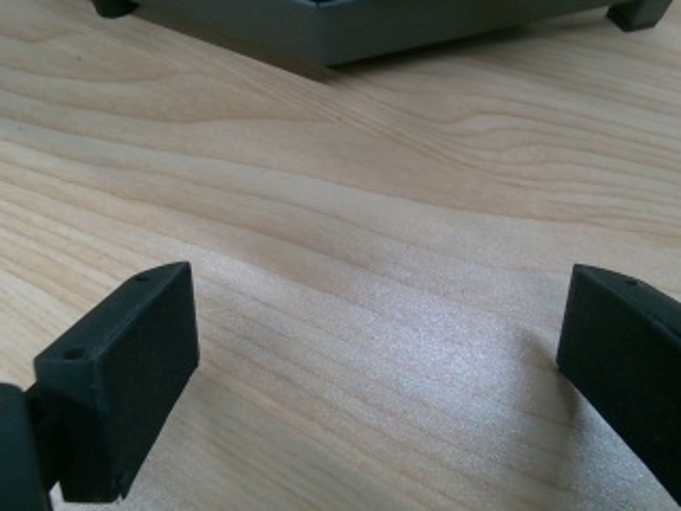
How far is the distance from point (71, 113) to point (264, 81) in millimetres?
40

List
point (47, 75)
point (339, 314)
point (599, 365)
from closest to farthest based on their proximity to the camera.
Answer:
point (599, 365)
point (339, 314)
point (47, 75)

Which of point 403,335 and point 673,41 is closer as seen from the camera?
point 403,335

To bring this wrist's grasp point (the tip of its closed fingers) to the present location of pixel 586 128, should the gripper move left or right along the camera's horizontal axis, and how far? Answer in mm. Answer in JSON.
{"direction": "right", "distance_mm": 38}

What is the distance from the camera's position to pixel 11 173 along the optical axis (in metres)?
0.084

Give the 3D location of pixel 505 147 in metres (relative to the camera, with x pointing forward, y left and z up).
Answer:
(0.086, -0.030, 0.020)

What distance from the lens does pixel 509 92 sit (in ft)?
0.305

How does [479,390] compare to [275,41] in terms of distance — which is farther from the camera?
[275,41]

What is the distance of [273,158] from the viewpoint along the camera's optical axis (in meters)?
0.085

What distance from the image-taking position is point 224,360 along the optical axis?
0.066 metres

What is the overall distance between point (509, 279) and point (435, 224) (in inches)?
0.58

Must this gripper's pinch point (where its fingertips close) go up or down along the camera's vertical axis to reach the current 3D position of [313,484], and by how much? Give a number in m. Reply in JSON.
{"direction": "down", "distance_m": 0.022}

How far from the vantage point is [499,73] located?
97 mm

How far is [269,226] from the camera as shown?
77 mm

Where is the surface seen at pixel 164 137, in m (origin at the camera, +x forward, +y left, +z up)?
(0.089, 0.034, 0.023)

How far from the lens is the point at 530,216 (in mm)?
78

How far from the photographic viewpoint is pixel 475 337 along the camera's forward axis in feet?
0.220

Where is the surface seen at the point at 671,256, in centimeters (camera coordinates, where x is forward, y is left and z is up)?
(7.3, -5.3, 0.0)

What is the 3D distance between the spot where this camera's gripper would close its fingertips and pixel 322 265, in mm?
41

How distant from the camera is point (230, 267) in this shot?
74mm

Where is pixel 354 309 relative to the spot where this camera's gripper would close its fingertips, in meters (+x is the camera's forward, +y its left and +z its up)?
(-0.043, 0.006, -0.002)

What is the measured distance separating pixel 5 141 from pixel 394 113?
76 millimetres

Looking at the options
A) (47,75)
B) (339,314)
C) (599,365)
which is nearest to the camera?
(599,365)

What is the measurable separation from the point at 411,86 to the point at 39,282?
3.02 inches

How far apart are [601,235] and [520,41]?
5.2 cm

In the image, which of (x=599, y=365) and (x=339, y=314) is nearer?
(x=599, y=365)

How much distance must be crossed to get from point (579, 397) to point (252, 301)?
0.157 feet
